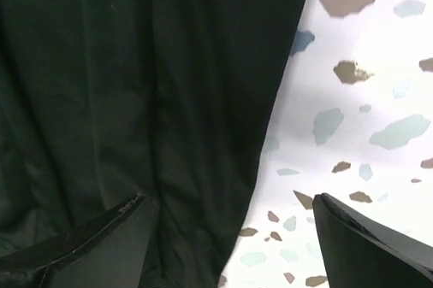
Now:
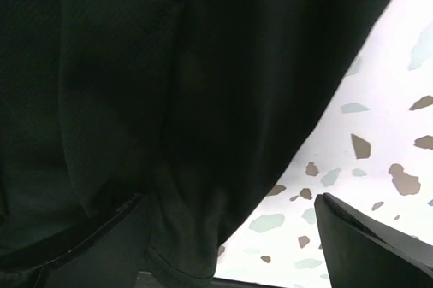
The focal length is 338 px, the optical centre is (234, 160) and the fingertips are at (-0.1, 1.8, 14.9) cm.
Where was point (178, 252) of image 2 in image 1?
[184, 276]
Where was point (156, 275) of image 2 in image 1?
out of view
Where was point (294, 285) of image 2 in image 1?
out of view
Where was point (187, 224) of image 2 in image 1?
[188, 254]
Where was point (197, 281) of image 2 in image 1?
out of view
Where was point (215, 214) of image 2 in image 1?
[204, 248]
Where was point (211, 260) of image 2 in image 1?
[208, 284]
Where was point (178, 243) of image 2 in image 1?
[184, 270]
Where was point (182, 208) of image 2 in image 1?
[183, 242]
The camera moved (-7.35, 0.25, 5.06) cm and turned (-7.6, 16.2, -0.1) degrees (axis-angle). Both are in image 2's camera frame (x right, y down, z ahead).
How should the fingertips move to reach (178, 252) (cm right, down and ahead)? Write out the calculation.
In image 1: (184, 276)
Lens distortion: small
Without the rotation = (184, 276) rotated by (7.6, -16.2, 0.1) degrees = (83, 235)
Shift in x = 83 - 178 = -95 px
Pixels from centre = 83 - 234 = -151 px
Depth = (focal length * move right - pixels from centre * move ahead) / shift = (338 * (-7.35) - (-151) * 5.06) / (-95) = (-2484.3 - (-764.06)) / (-95) = -1720.24 / (-95) = 18.1 cm
Right of the camera = (x - centre x) * depth / focal length = (178 - 234) * 18.1 / 338 = -3.0 cm
Down from the camera = (y - centre y) * depth / focal length = (252 - 160) * 18.1 / 338 = 4.9 cm
Offset = (right, down, depth) - fingertips = (-3.0, 4.9, 18.1) - (-0.1, 1.8, 14.9) = (-2.9, 3.1, 3.2) cm
Would the fingertips close on that exact spot? no
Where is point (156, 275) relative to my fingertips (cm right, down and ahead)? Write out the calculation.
In image 1: out of view, so can't triangulate
Depth by eye ~ 19.4 cm
Right of the camera = (x - centre x) * depth / focal length = (156 - 234) * 19.4 / 338 = -4.5 cm
Down from the camera = (y - centre y) * depth / focal length = (275 - 160) * 19.4 / 338 = 6.6 cm
Offset = (right, down, depth) - fingertips = (-4.5, 6.6, 19.4) - (-0.1, 1.8, 14.9) = (-4.4, 4.8, 4.5) cm
Would the fingertips close on that exact spot? no
